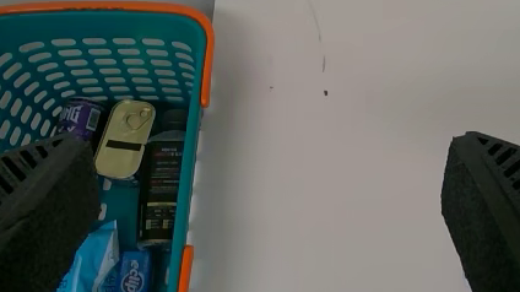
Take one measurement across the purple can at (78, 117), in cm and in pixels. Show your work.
Real size ≈ 4.8 cm
Endpoints: (62, 112), (99, 125)
Size in pixels = √((99 - 62)² + (125 - 112)²) = 39 px
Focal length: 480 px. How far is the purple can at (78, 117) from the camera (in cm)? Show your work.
Distance from the camera = focal length × real size / size in pixels = 480 × 4.8 / 39 = 59.1 cm
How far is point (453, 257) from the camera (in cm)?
42.9
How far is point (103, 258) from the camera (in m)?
0.524
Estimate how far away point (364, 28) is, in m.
0.547
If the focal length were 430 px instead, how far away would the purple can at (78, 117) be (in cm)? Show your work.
Distance from the camera = focal length × real size / size in pixels = 430 × 4.8 / 39 = 52.9 cm
